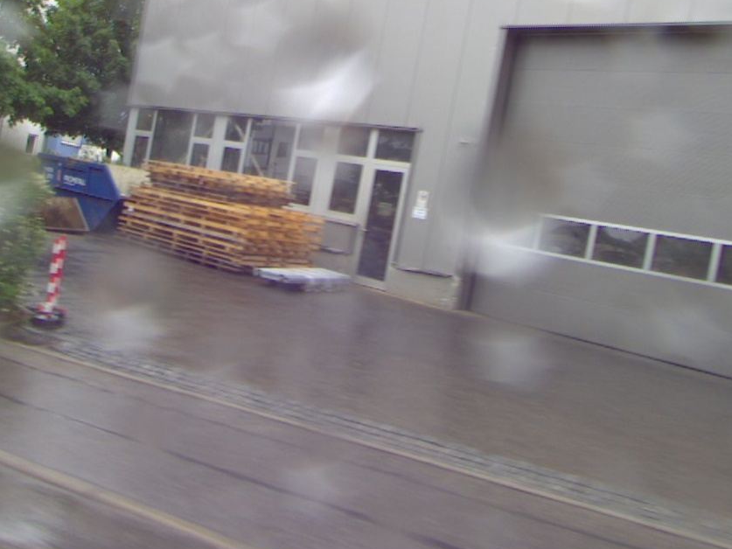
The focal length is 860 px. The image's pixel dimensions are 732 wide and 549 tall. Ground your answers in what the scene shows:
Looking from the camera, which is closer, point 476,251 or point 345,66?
point 476,251

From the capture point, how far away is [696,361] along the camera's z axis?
45.5ft

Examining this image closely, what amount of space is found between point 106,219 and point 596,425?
1323 centimetres

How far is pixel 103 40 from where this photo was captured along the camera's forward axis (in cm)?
2745

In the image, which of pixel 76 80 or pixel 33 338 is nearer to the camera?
pixel 33 338

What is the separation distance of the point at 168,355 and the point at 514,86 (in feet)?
32.8

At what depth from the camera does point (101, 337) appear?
8.36 meters

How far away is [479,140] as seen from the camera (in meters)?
15.9

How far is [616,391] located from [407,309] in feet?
16.9

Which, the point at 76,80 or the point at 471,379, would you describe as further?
the point at 76,80

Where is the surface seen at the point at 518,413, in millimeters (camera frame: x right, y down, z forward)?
(1347, 1202, 8154)

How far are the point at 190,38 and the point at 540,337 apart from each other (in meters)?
12.2

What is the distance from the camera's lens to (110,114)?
2679 cm

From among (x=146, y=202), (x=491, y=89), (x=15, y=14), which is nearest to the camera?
(x=491, y=89)

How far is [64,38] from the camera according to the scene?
1038 inches

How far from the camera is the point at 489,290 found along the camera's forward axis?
52.9 ft

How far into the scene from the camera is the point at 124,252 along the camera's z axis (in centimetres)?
1752

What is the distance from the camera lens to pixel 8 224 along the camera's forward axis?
800cm

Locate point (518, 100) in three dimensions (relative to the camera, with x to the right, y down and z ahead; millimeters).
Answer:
(2708, -3037, 15994)

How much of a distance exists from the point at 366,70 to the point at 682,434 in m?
10.9

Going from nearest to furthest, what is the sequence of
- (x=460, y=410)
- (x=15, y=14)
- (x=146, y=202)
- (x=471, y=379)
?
(x=460, y=410) < (x=471, y=379) < (x=146, y=202) < (x=15, y=14)

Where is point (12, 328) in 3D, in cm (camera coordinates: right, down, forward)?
(-345, 51, 812)

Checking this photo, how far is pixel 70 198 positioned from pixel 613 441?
13.7 m
